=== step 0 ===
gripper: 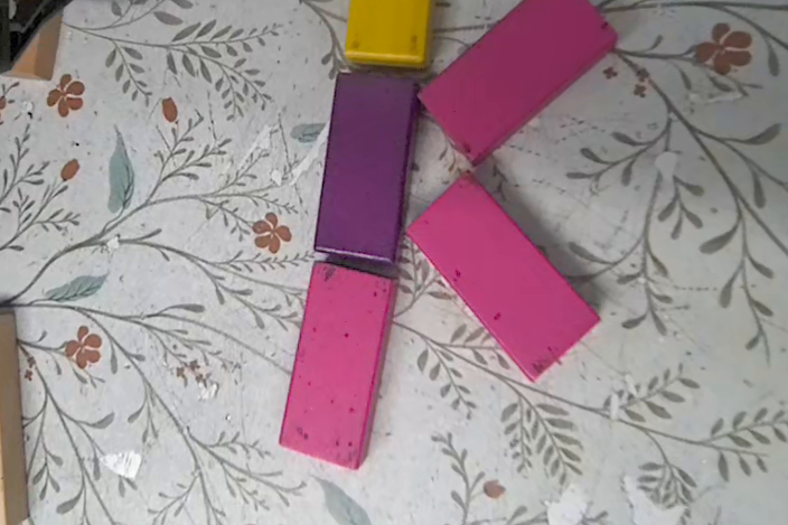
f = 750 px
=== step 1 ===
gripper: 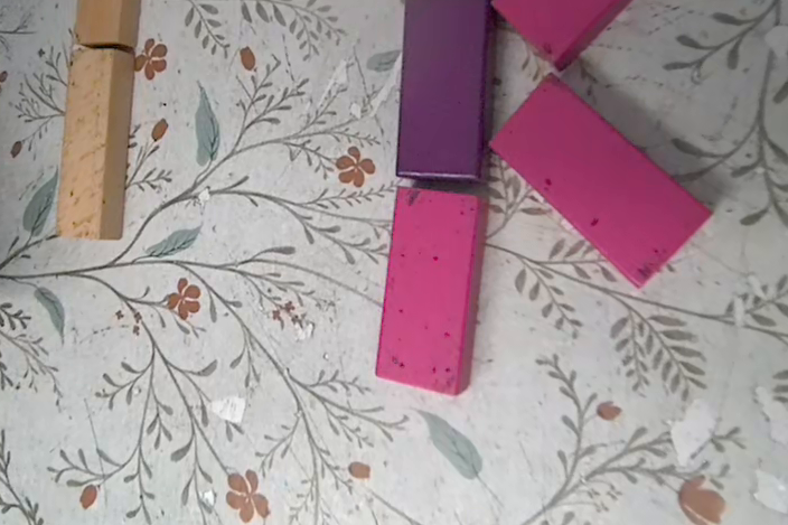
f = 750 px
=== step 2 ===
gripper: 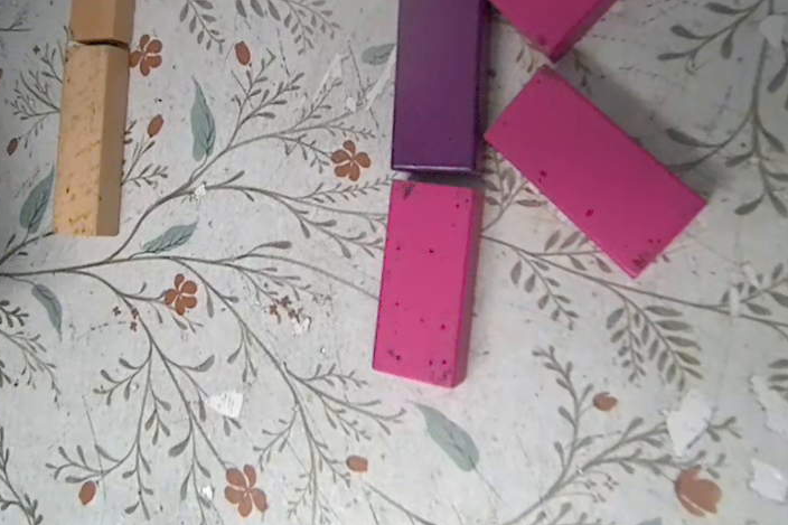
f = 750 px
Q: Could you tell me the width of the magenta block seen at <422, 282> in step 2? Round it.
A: 3 cm.
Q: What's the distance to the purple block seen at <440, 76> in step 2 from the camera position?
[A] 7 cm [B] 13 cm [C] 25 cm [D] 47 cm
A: C
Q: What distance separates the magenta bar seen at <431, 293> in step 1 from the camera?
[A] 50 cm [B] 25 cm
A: B
